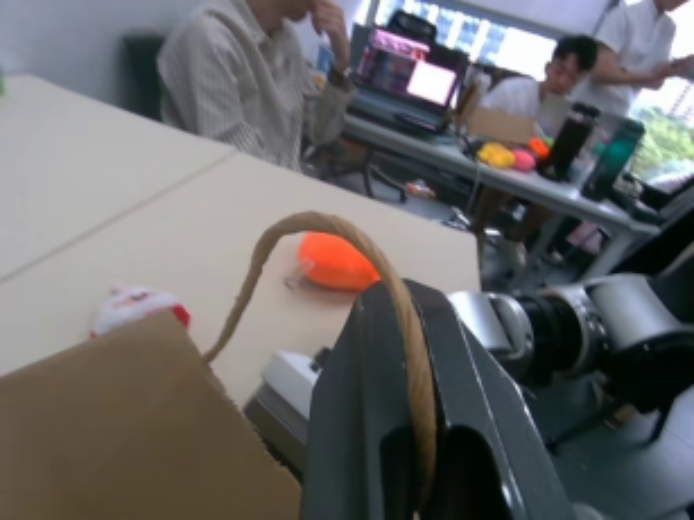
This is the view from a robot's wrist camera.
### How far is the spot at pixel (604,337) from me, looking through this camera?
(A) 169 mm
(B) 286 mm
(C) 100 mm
B

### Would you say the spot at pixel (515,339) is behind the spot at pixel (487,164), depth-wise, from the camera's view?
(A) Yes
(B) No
B

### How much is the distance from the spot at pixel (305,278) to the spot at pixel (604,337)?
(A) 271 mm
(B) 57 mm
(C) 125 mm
A

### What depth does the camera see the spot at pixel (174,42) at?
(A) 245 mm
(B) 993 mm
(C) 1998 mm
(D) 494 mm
B

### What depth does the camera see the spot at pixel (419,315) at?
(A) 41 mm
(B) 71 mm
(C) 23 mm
B

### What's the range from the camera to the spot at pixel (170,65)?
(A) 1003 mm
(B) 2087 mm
A

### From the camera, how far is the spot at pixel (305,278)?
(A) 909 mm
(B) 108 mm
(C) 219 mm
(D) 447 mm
D

